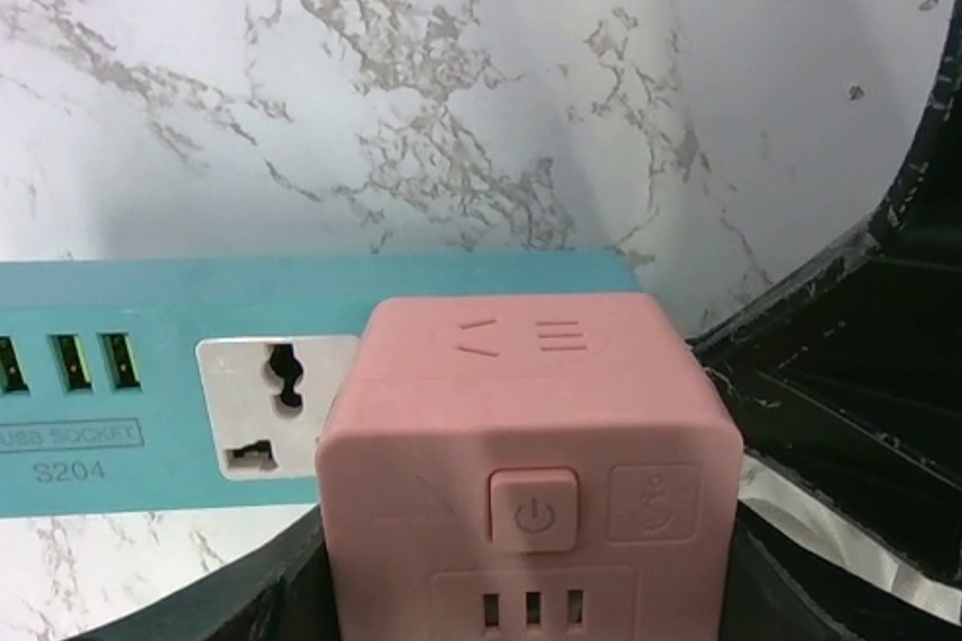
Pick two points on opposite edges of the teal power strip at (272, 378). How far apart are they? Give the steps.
Physical size ≈ 5.6 cm
Edges: (270, 256), (275, 504)
Size in the image = √((275 - 270)² + (504 - 256)²) = 248 px
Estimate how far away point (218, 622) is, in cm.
8.2
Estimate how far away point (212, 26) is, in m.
0.19
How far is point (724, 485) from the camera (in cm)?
10.7
